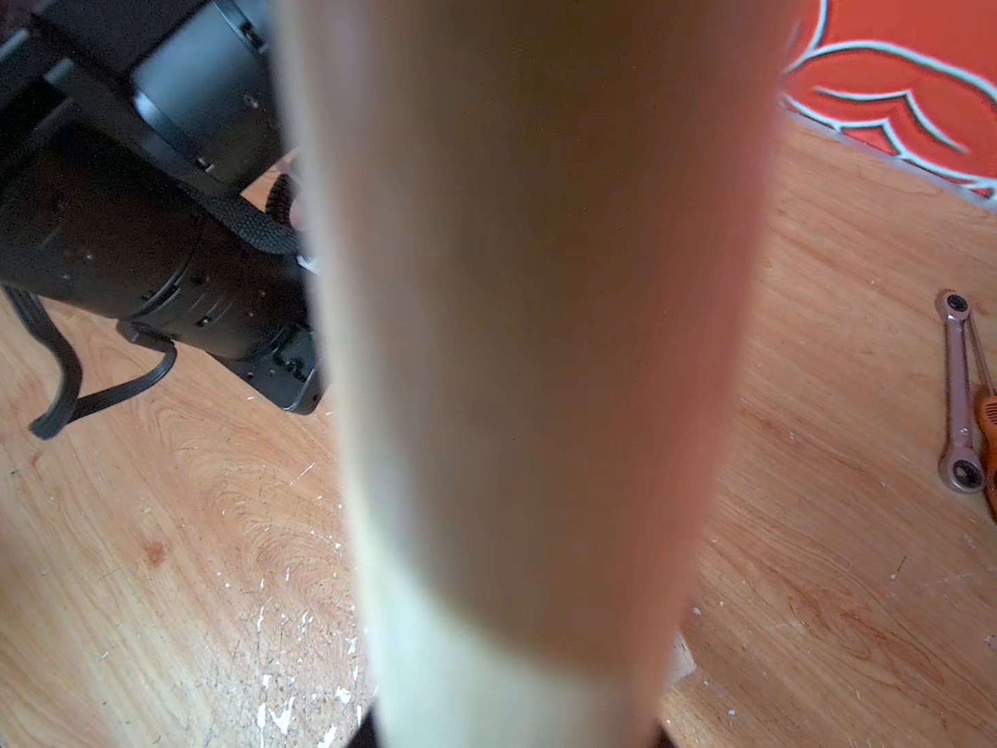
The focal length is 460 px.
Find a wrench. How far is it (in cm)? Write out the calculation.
Pixel: (958, 468)
Edges: (946, 290), (963, 492)
Size in pixels = sqrt((963 - 946)^2 + (492 - 290)^2) = 203 px
Real size: about 14.1 cm
Depth = focal length * real size / size in pixels = 460 * 14.1 / 203 = 32.0 cm
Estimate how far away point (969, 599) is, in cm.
27.5
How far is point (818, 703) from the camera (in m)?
0.259
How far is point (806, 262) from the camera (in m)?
0.373
